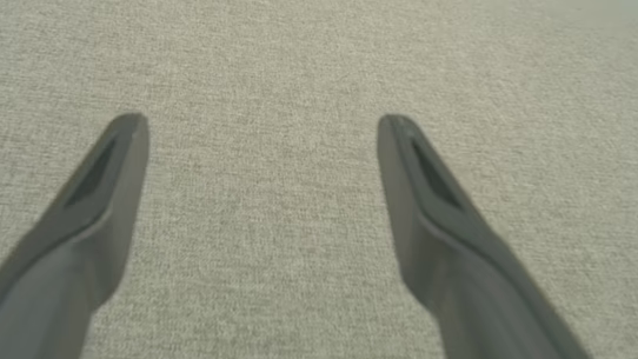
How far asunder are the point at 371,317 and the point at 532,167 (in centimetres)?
12.0

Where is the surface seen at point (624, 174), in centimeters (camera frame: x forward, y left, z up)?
(29.0, -14.4, 0.4)

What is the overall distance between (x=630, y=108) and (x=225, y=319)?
0.886 feet

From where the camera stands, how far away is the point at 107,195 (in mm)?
81

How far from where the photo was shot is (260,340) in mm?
184

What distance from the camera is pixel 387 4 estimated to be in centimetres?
36.6

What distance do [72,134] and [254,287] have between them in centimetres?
9.2

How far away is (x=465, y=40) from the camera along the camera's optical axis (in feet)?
1.150

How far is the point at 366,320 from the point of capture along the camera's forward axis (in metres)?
0.198

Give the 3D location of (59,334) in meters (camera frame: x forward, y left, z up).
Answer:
(0.069, 0.031, -0.019)

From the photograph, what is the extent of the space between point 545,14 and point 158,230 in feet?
1.144

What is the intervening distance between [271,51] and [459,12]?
15.8 centimetres

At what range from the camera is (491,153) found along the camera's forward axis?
0.895ft

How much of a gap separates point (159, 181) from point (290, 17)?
5.88 inches

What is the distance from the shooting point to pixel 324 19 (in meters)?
0.326

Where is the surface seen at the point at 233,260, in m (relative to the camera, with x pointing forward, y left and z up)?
(0.198, 0.029, -0.027)

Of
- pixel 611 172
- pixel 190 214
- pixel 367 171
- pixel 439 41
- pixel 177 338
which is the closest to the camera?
pixel 177 338

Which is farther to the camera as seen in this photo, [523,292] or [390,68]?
[390,68]

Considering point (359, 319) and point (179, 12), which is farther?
point (179, 12)

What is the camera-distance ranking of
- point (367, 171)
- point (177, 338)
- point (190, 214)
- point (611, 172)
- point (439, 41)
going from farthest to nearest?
point (439, 41)
point (611, 172)
point (367, 171)
point (190, 214)
point (177, 338)

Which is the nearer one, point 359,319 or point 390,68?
point 359,319

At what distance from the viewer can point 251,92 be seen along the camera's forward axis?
26.0 centimetres

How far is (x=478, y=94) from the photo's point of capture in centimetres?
30.7
